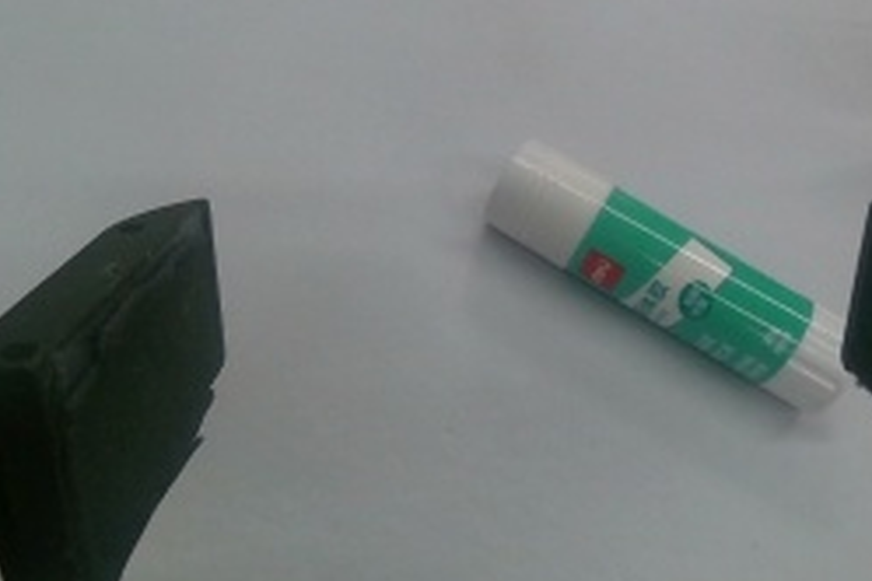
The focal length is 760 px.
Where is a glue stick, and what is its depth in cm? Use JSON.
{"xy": [572, 218], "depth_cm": 19.1}
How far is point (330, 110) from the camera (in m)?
0.228
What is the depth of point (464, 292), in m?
0.197
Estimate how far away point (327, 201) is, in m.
0.206
